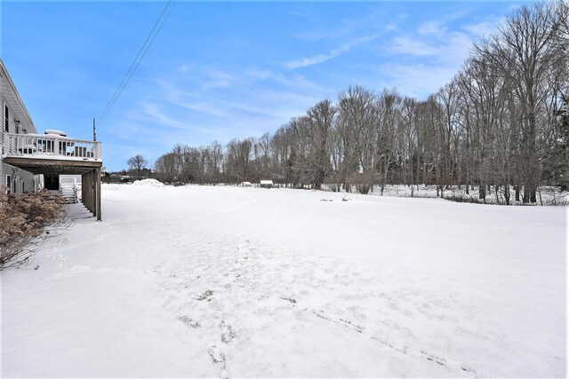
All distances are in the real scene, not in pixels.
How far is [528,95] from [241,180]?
57.6 m

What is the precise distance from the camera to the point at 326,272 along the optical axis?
190 inches

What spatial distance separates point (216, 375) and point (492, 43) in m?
29.6

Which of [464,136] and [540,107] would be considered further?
[464,136]

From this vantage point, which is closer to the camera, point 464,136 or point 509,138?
point 509,138

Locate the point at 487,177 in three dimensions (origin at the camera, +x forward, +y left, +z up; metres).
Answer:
(21.05, -15.35, 0.87)

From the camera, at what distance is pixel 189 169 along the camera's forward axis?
76.7 meters

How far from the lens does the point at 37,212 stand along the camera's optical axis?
852cm

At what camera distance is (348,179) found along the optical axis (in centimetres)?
3459

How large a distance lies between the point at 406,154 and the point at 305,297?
45637 millimetres

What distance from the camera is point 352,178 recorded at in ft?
111

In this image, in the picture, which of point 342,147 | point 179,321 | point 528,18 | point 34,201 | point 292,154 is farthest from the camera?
point 292,154

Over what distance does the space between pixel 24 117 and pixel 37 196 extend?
876 centimetres

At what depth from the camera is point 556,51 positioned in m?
17.5

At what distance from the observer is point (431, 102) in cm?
3906

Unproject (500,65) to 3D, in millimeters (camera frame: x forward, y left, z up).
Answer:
(22297, -17255, 9962)

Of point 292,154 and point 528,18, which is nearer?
point 528,18

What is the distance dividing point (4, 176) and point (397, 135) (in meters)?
42.9

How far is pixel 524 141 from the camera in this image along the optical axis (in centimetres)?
2014

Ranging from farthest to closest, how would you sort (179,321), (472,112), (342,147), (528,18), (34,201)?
(342,147) > (472,112) > (528,18) > (34,201) > (179,321)

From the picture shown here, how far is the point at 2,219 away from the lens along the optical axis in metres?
5.13

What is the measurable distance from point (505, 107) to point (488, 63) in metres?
4.24

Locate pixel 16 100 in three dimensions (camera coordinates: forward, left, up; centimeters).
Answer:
(1164, 1120, 371)
